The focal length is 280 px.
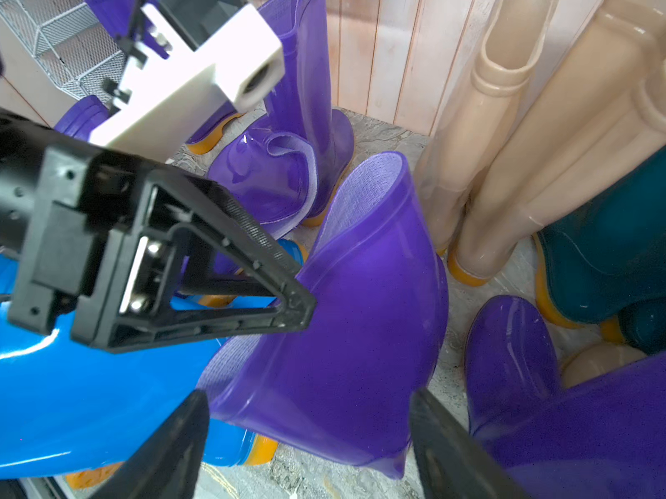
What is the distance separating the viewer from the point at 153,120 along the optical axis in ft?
0.355

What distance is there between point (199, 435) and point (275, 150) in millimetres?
227

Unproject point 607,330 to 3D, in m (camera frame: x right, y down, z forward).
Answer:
(0.325, 0.090, 0.362)

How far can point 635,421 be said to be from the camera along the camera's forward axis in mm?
154

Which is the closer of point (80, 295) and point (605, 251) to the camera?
point (80, 295)

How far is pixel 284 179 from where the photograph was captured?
302 mm

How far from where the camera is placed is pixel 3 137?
0.325 feet

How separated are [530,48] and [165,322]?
11.07 inches

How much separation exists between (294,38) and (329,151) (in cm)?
17.7

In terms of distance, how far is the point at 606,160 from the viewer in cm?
20.3

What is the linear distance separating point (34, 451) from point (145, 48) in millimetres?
290

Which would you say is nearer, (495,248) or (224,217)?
(224,217)

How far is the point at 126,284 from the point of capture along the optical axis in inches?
3.65

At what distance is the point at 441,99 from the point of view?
0.533m

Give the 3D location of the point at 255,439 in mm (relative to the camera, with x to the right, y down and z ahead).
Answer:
(-78, 175, 272)

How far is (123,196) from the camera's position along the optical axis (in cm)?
9.9

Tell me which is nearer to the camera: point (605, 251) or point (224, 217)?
point (224, 217)

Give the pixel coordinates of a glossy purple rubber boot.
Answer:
(359, 303)
